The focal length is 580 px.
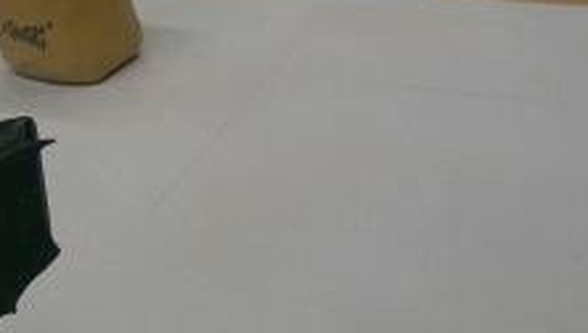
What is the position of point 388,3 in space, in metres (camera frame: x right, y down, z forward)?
(0.069, -0.120, 0.419)

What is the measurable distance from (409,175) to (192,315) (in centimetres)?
11.0

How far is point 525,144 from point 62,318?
205mm

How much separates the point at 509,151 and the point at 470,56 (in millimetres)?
99

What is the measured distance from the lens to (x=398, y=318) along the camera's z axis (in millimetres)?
188

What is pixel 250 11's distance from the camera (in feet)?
1.359

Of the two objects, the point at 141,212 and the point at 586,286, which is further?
the point at 141,212

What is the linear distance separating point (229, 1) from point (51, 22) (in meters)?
0.164

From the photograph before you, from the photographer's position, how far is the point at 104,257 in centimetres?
21.3

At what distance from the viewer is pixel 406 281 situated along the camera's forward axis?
0.201 meters

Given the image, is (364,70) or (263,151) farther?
(364,70)

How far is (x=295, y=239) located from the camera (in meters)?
0.219

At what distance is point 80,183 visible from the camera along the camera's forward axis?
250 millimetres

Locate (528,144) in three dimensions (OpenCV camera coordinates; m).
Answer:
(0.107, -0.011, 0.265)

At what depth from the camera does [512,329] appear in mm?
184

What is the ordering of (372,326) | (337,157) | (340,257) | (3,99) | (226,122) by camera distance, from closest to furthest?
(372,326), (340,257), (337,157), (226,122), (3,99)

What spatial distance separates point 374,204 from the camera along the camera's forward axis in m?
0.234

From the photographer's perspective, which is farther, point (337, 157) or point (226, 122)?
point (226, 122)

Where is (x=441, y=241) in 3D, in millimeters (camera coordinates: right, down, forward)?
(54, 27, 216)

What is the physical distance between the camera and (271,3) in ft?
1.400

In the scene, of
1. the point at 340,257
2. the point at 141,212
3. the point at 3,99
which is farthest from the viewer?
the point at 3,99

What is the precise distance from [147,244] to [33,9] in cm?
16.1
